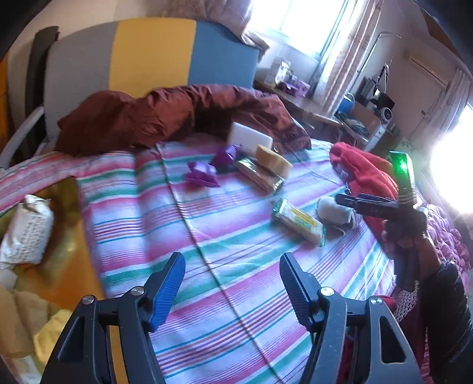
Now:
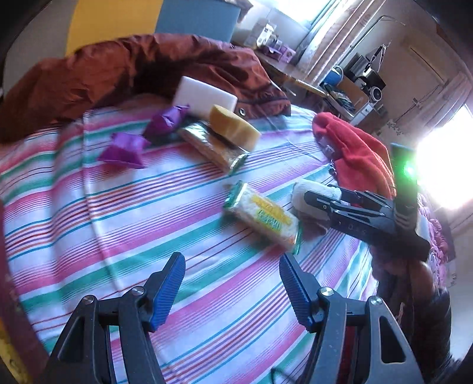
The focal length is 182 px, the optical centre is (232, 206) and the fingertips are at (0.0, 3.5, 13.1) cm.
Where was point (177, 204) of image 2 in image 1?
[242, 212]
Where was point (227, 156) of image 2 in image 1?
[270, 182]
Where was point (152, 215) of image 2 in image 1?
[226, 217]
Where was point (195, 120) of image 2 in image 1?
[245, 156]
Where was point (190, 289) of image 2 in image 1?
[254, 265]
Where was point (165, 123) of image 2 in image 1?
[228, 158]
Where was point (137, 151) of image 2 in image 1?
[214, 175]
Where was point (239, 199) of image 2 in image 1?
[282, 209]
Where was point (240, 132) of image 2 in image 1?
[278, 164]
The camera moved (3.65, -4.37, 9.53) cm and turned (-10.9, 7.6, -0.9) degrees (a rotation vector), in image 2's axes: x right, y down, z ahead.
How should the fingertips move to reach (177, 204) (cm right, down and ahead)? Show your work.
Same point in image 1: (242, 212)
Lens distortion: small
Without the rotation = (242, 212) rotated by (10.9, -7.6, 0.9) degrees = (218, 177)
Shift in x = 218 − 177 = 41 px
Pixels from centre = 218 − 232 = -14 px
Depth = (focal length × move right − pixels from centre × move ahead) / shift = (182 × 3.65 − (-14) × 9.53) / 41 = (664.3 − (-133.42)) / 41 = 797.72 / 41 = 19.5 cm
Right of the camera = (x − centre x) × depth / focal length = (177 − 232) × 19.5 / 182 = -5.9 cm
Down from the camera = (y − centre y) × depth / focal length = (204 − 206) × 19.5 / 182 = -0.2 cm
From the fingertips = (right, down, depth) − fingertips = (-5.9, -0.2, 19.5) − (0.0, 3.5, 13.1) = (-5.9, -3.7, 6.4) cm
Between the fingers? no
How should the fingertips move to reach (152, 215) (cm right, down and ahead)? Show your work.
Same point in image 1: (226, 217)
Lens distortion: too large to triangulate
Depth by eye ≈ 17.2 cm
Right of the camera ≈ -8.1 cm
Down from the camera ≈ 0.9 cm
From the fingertips = (right, down, depth) − fingertips = (-8.1, 0.9, 17.2) − (0.0, 3.5, 13.1) = (-8.1, -2.6, 4.1) cm
Between the fingers? no
